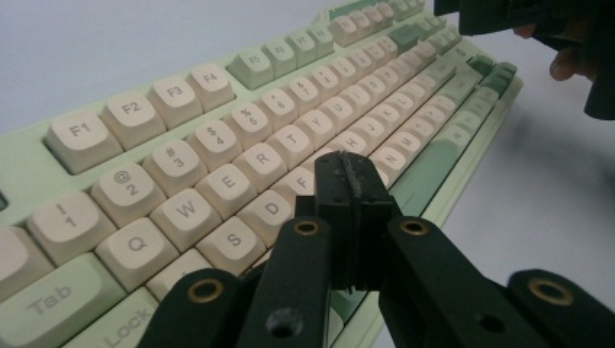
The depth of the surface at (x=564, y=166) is 10.0 inches.
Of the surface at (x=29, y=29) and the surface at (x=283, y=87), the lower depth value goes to the surface at (x=283, y=87).
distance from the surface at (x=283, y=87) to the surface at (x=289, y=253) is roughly 4.4 inches
